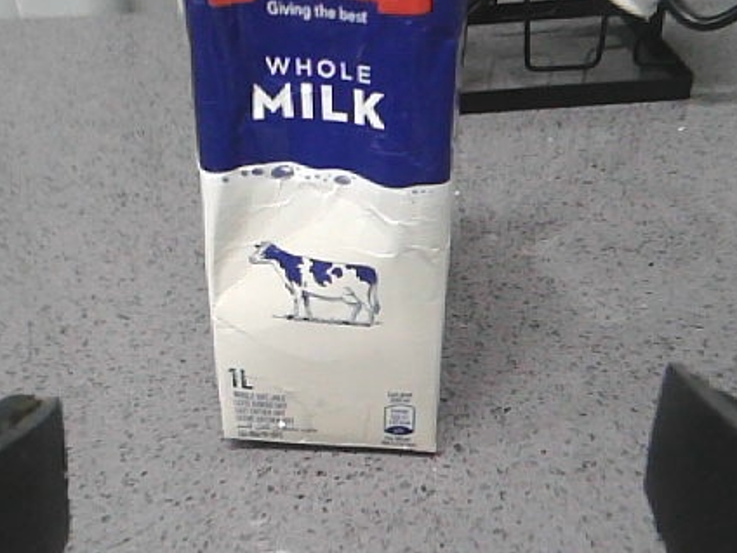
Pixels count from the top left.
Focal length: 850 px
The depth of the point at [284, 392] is eleven inches.
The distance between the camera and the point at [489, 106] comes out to nineteen inches.
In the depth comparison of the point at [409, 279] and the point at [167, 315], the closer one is the point at [409, 279].
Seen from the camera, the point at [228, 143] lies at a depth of nine inches.
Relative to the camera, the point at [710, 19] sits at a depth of seventeen inches.
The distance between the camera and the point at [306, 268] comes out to ten inches.
